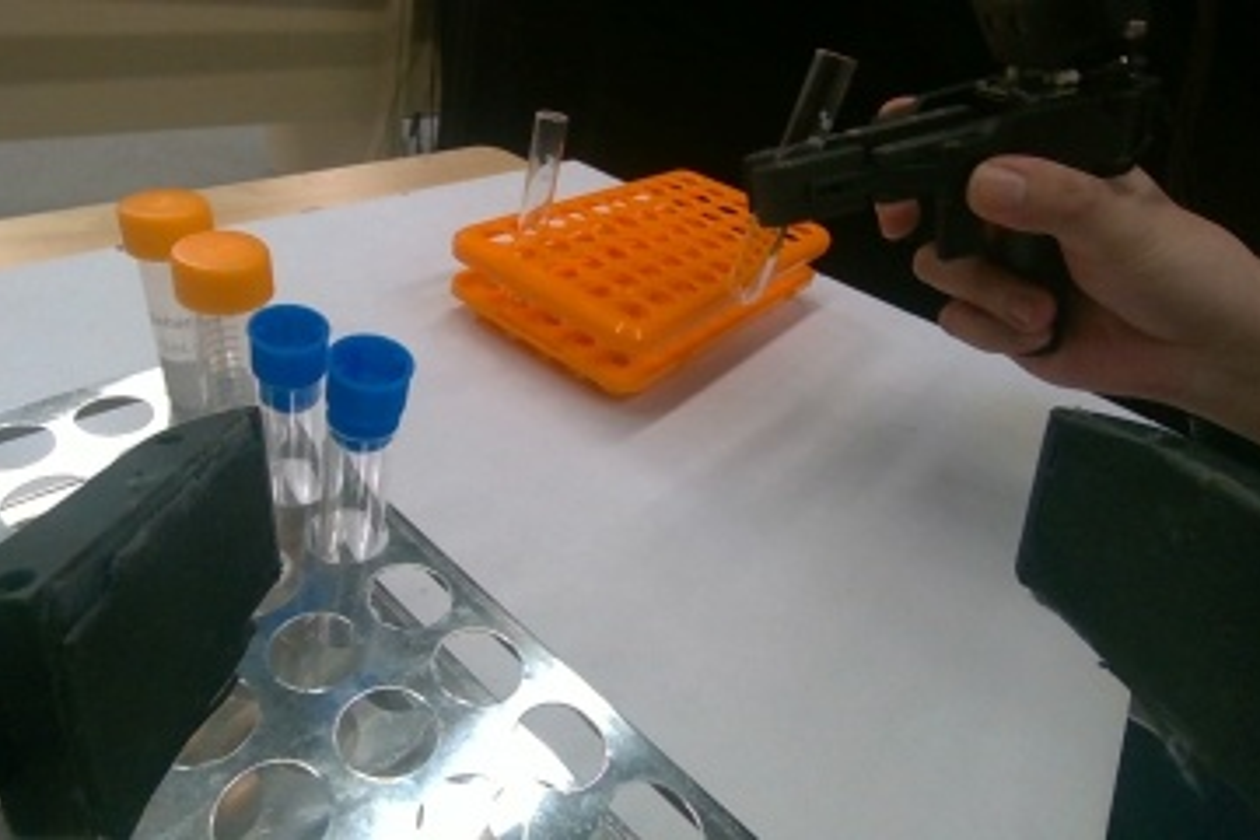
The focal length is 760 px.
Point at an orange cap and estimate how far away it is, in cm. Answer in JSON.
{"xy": [162, 215], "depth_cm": 17.7}
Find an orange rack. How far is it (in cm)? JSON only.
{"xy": [600, 288], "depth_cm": 37.7}
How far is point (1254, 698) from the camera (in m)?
0.07
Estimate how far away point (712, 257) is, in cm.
43.1
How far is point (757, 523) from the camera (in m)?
0.33
